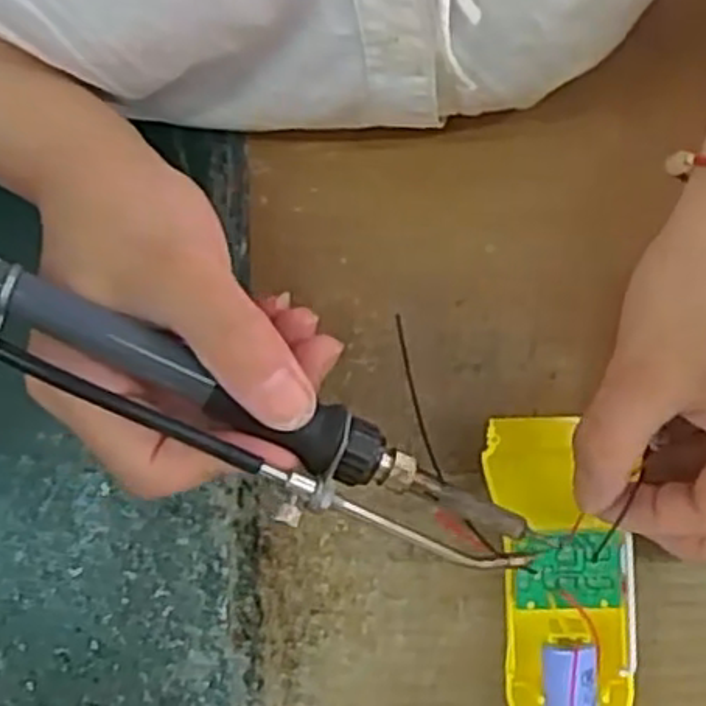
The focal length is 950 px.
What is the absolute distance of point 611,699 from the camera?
300 millimetres

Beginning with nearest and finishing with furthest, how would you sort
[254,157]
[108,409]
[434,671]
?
[108,409] < [434,671] < [254,157]

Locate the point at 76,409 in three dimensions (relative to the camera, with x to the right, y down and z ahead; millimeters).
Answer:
(-75, 16, 264)

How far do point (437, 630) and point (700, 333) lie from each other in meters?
0.143

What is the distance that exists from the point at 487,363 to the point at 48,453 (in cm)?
16.7

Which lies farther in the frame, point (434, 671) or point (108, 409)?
point (434, 671)

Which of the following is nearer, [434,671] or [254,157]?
[434,671]

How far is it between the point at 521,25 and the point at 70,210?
0.473ft

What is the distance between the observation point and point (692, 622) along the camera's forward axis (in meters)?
0.319

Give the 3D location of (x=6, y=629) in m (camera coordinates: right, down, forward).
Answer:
(-0.125, 0.101, 0.349)

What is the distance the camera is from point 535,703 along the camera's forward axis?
0.311 meters

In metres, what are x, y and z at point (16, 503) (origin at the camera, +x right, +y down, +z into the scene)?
(-0.124, 0.057, 0.359)

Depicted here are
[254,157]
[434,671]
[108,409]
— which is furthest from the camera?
[254,157]

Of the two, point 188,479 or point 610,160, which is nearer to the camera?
point 188,479

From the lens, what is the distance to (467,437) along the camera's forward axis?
339 mm

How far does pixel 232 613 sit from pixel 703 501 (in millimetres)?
171

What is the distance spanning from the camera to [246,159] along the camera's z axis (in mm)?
370

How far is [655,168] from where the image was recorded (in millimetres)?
339

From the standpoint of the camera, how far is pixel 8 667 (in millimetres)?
347

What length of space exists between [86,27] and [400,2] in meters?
0.089

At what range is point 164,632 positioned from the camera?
0.345 meters

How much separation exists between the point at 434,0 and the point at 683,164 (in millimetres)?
83

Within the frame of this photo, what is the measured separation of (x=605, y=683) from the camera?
300mm
